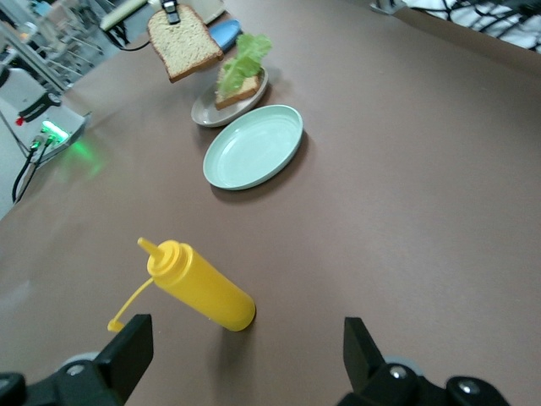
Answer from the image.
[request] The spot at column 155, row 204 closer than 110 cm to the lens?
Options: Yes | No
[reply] Yes
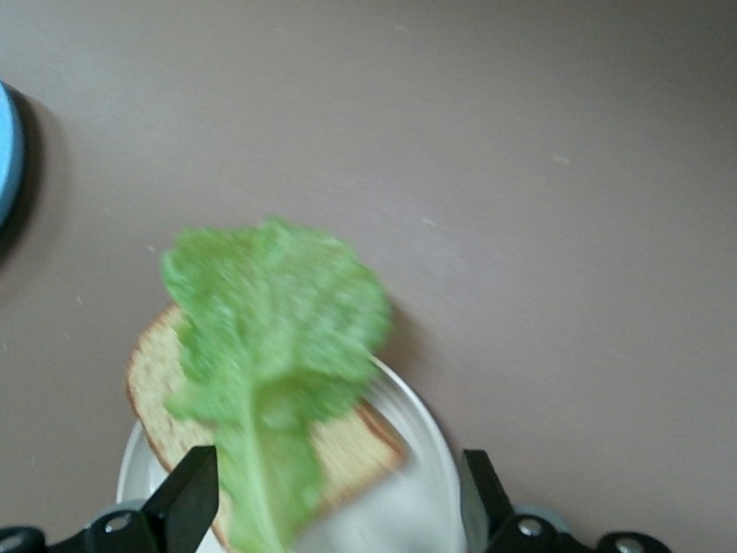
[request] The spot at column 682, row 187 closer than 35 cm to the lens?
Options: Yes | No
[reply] Yes
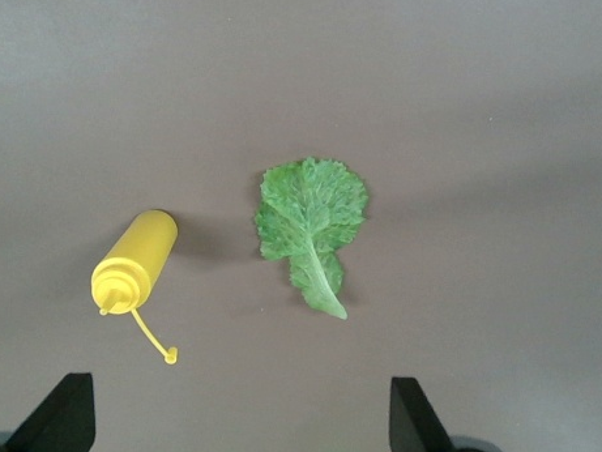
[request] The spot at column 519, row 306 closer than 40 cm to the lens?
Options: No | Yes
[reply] No
